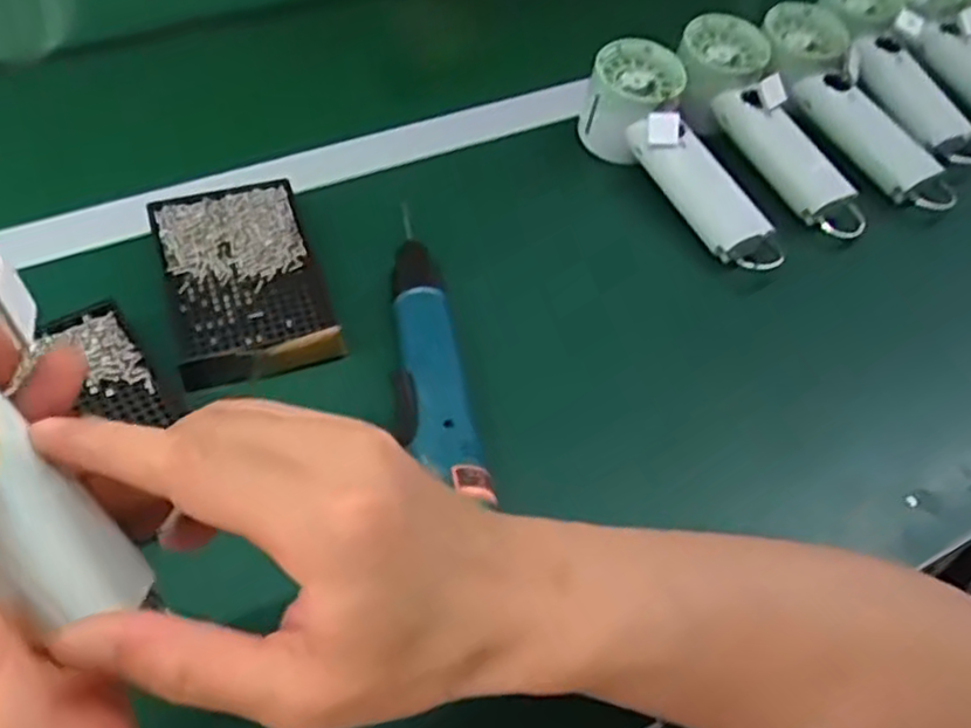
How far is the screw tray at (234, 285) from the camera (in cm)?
49.0
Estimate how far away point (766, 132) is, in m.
0.570
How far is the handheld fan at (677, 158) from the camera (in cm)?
56.7
